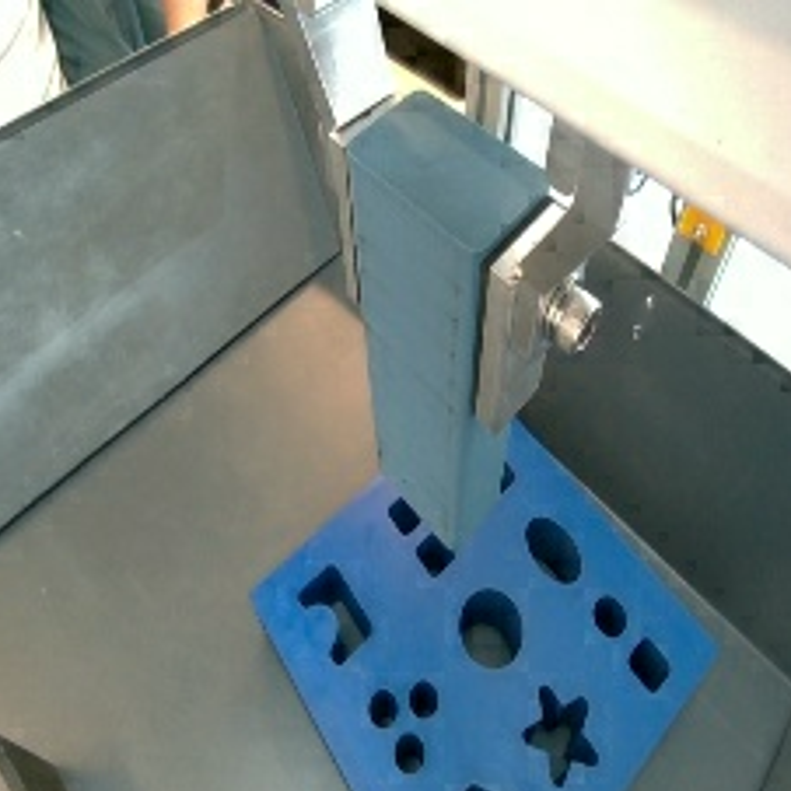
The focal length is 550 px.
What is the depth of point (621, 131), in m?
0.075
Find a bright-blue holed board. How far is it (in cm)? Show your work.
Location: (519, 680)
Endpoints: (352, 783), (627, 546)
Apparent size = √((627 − 352)² + (783 − 546)²) = 363 px
Physical size ≈ 22.6 cm
Distance from the camera = focal length × physical size / apparent size = 550 × 22.6 / 363 = 34.2 cm
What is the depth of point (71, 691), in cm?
40.2
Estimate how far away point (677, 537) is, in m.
0.431
